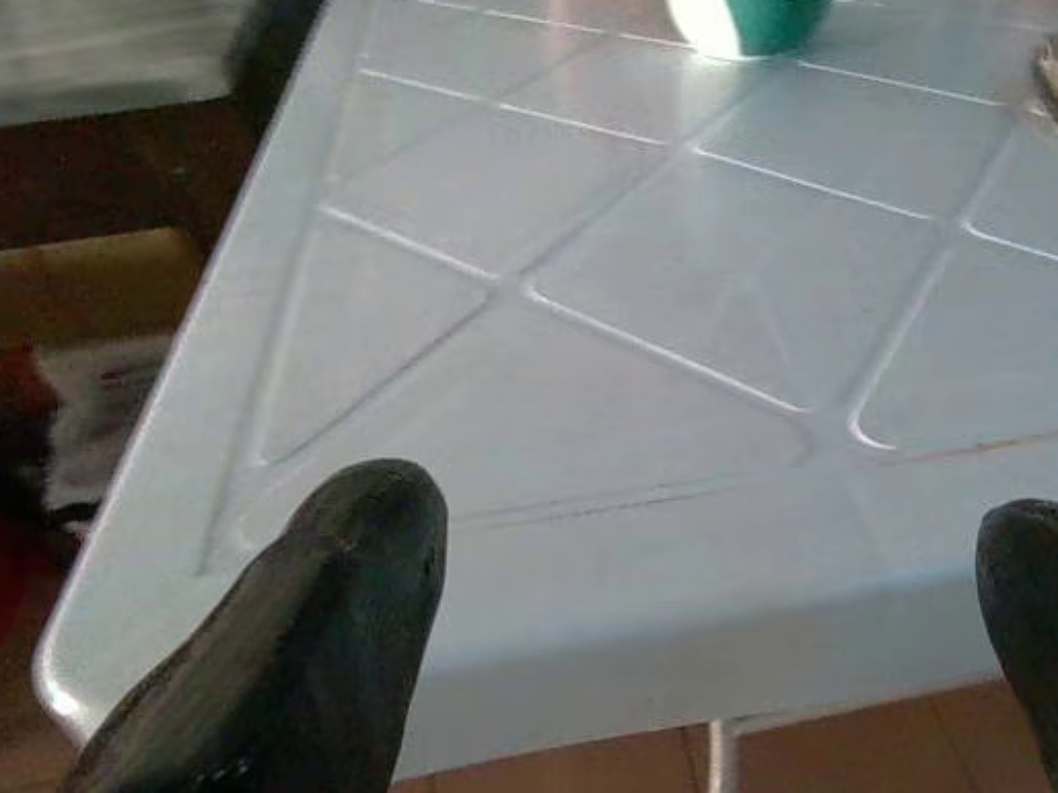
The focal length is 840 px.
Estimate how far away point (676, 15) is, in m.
0.381
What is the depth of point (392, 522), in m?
0.087
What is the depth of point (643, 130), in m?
0.320
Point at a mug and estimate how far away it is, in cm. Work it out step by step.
Location: (737, 15)
Edges: (672, 16), (822, 16)
Apparent span = 822 − 672 = 150 px
Real span ≈ 6.9 cm
Distance = focal length × real span / apparent span = 840 × 6.9 / 150 = 38.6 cm
